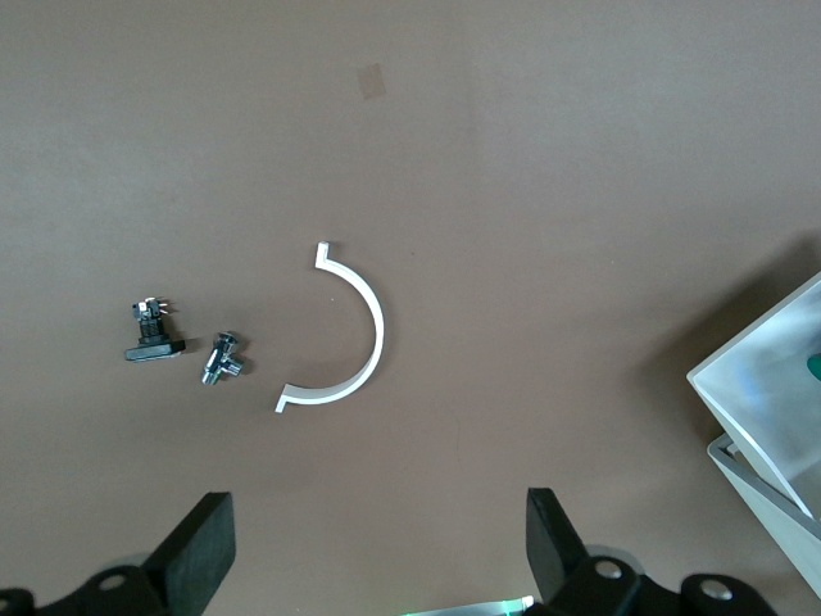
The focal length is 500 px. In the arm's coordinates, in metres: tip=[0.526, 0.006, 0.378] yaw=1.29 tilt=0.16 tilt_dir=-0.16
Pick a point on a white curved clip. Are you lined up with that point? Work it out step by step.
White curved clip: pixel (295, 394)
Where the gripper would land: (397, 283)
Offset right in the picture ≈ -0.115 m
Offset up in the picture ≈ -0.116 m
Picture right, in the arm's axes = (cos(yaw), sin(yaw)) = (cos(1.29), sin(1.29)) = (0.277, 0.961)
Picture up, in the arm's axes = (-sin(yaw), cos(yaw)) = (-0.961, 0.277)
Move = offset right × picture right + offset up × picture up = -0.115 × (0.277, 0.961) + (-0.116) × (-0.961, 0.277) = (0.080, -0.143) m
Target = tip + move = (0.526, 0.006) + (0.080, -0.143) = (0.606, -0.137) m
Distance to move = √(0.080² + (-0.143)²) = 0.164 m
Lined up (within 0.02 m)? 0.164 ≥ 0.02, so no
